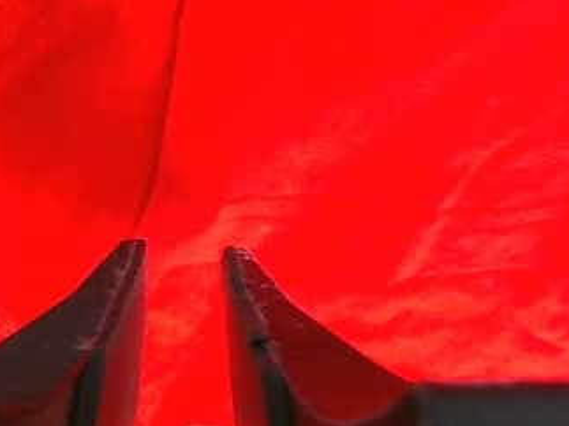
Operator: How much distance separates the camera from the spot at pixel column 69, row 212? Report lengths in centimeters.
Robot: Approximately 15.2 centimeters
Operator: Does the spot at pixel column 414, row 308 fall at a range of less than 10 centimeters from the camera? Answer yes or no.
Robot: No
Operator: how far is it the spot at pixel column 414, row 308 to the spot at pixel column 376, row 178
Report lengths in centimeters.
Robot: Approximately 5.6 centimeters
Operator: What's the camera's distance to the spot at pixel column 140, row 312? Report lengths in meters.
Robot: Approximately 0.130 meters
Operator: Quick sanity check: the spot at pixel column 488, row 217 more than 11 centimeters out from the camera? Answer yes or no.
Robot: Yes
